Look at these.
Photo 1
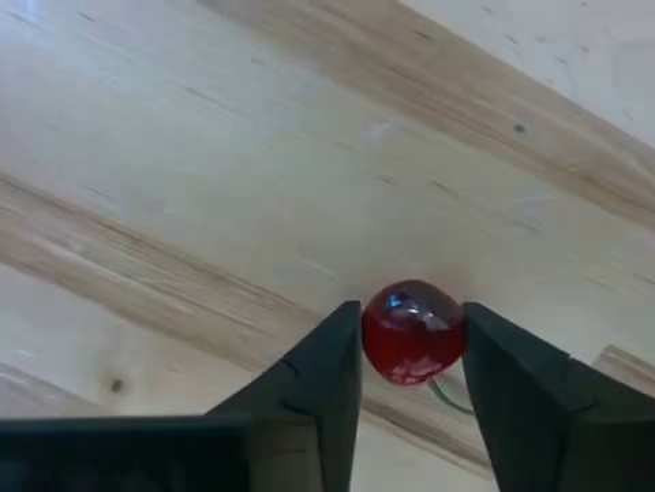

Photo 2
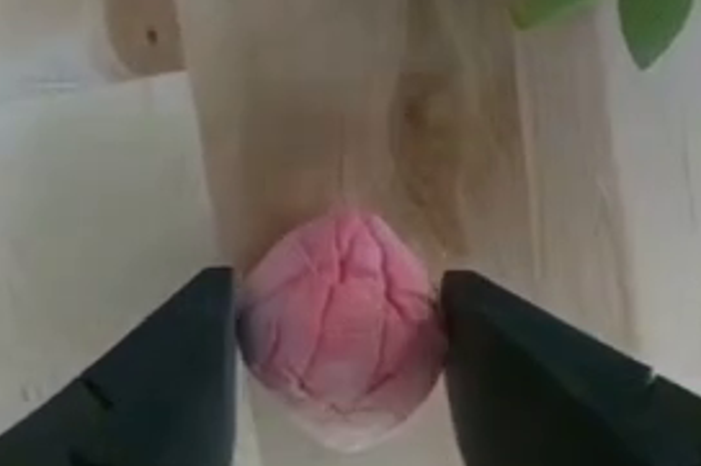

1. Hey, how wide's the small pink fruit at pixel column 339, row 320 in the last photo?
~2.7 cm
